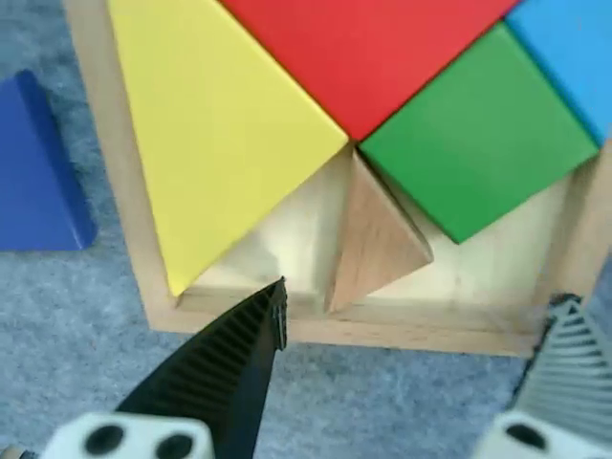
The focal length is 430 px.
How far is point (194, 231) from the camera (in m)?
0.111
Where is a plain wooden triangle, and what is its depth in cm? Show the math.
Location: (383, 248)
Edges: (340, 231), (430, 247)
Size in the image = sqrt((430 - 340)^2 + (247 - 231)^2) = 91 px
Real size: about 2.2 cm
Depth = focal length * real size / size in the image = 430 * 2.2 / 91 = 10.4 cm
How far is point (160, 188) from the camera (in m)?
0.106
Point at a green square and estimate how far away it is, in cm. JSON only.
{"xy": [488, 136], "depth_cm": 8.9}
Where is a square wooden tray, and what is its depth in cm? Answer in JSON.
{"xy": [479, 300], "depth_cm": 12.1}
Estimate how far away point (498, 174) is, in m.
0.093
